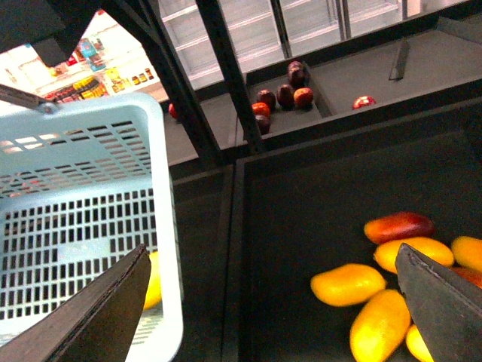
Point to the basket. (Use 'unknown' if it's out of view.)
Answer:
(x=162, y=227)
